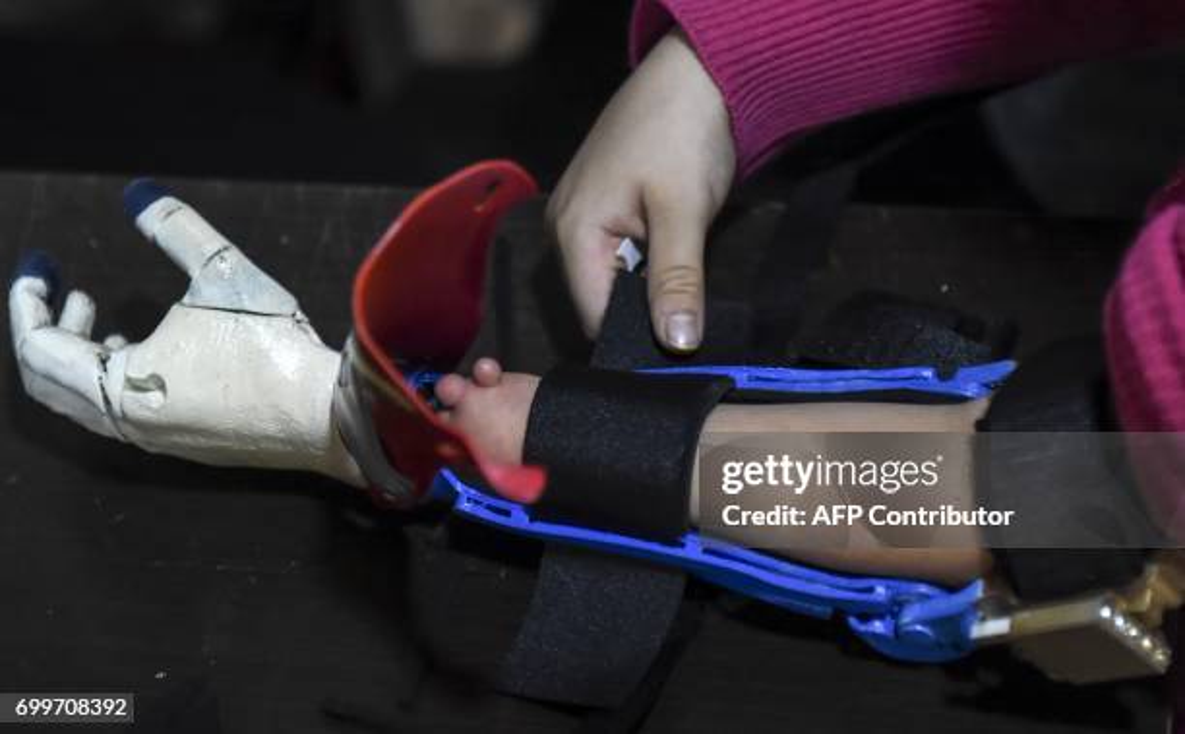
Based on the photo, the length of the blue plastic brace at pixel (775,578) is estimated at 0.19 meters.
Side to side, the width of the blue plastic brace at pixel (775,578) is about 0.08 meters.
In camera coordinates, the blue plastic brace at pixel (775,578) has a depth of 0.68 meters.
The object referred to as the white robotic hand at pixel (190,359) is roughly 0.15 meters long.
